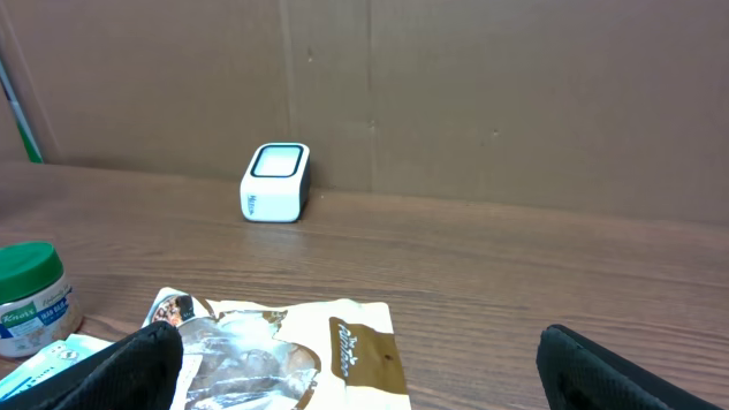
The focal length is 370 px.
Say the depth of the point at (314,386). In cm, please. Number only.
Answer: 27
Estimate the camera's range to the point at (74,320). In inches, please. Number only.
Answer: 14
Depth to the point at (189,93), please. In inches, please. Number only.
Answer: 27
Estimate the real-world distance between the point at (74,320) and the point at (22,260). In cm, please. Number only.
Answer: 7
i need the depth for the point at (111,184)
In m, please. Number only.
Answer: 0.71
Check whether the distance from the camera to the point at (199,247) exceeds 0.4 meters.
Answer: Yes
